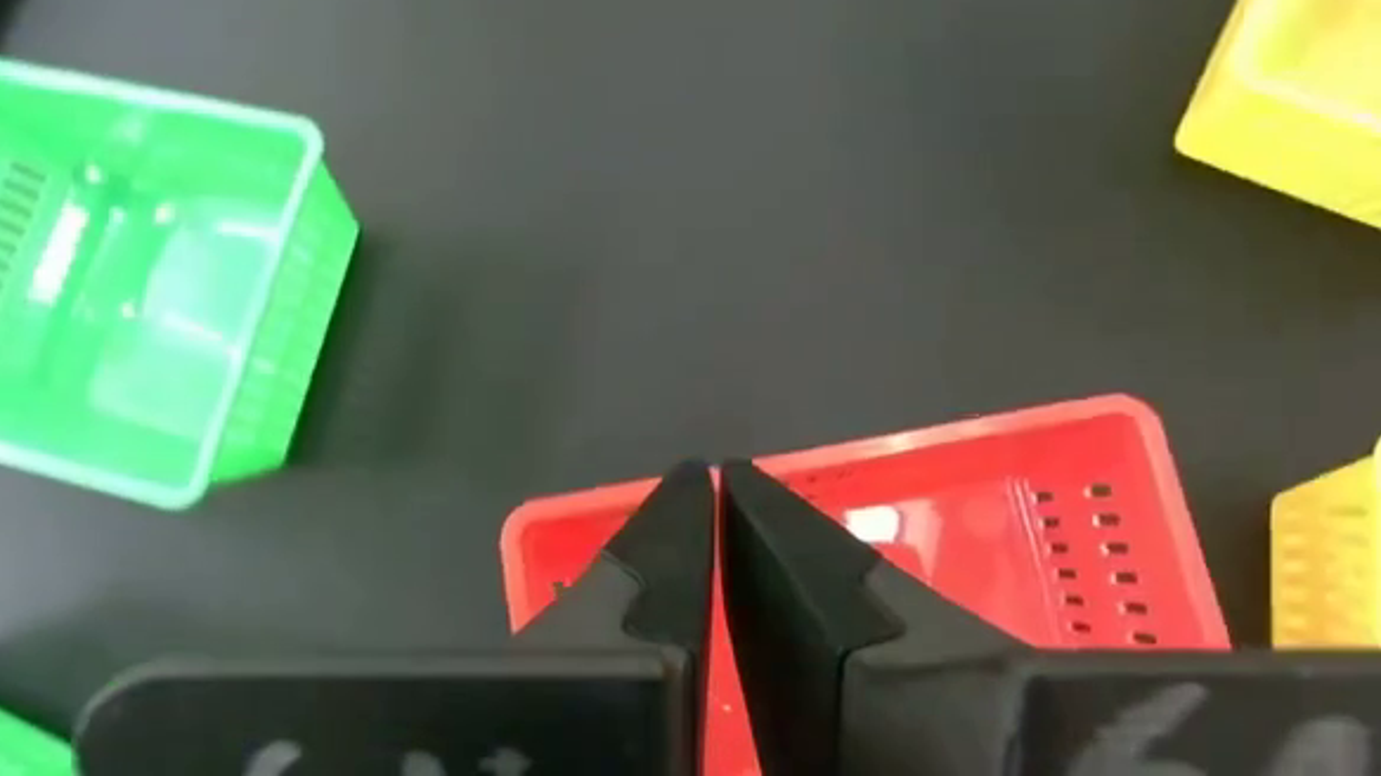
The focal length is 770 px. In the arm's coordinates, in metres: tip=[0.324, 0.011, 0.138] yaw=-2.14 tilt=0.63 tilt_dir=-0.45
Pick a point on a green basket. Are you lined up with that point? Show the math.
Green basket: pixel (121, 230)
Spot straight below the gripper: (718, 539)
Error right in the picture ≈ -0.222 m
Error up in the picture ≈ 0.115 m
Picture right, in the arm's axes = (cos(yaw), sin(yaw)) = (cos(-2.14), sin(-2.14)) = (-0.539, -0.842)
Picture up, in the arm's axes = (-sin(yaw), cos(yaw)) = (0.842, -0.539)
Move = error right · picture right + error up · picture up = -0.222 · (-0.539, -0.842) + 0.115 · (0.842, -0.539) = (0.216, 0.125) m
New position = tip + move = (0.324, 0.011) + (0.216, 0.125) = (0.540, 0.136) m
Length of the move = √(0.216² + 0.125²) = 0.250 m
Lined up (within 0.02 m)? 0.250 ≥ 0.02, so no
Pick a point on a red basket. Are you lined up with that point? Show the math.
Red basket: pixel (1020, 505)
Spot straight below the gripper: (718, 539)
Error right in the picture ≈ 0.086 m
Error up in the picture ≈ 0.008 m
Picture right, in the arm's axes = (cos(yaw), sin(yaw)) = (cos(-2.14), sin(-2.14)) = (-0.539, -0.842)
Picture up, in the arm's axes = (-sin(yaw), cos(yaw)) = (0.842, -0.539)
Move = error right · picture right + error up · picture up = 0.086 · (-0.539, -0.842) + 0.008 · (0.842, -0.539) = (-0.040, -0.077) m
New position = tip + move = (0.324, 0.011) + (-0.040, -0.077) = (0.284, -0.066) m
Length of the move = √((-0.040)² + (-0.077)²) = 0.087 m
Lined up (within 0.02 m)? 0.087 ≥ 0.02, so no
